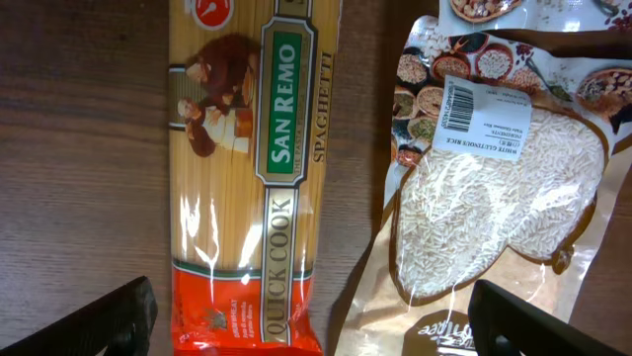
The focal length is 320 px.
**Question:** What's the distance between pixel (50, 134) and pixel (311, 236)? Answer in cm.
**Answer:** ~16.0 cm

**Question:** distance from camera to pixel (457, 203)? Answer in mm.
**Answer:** ~187 mm

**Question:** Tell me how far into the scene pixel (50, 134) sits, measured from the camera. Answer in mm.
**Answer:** ~182 mm

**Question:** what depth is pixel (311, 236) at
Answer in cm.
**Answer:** ~17.6 cm

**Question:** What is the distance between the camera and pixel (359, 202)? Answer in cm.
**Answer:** ~20.0 cm

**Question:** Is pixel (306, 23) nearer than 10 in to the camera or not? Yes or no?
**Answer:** Yes

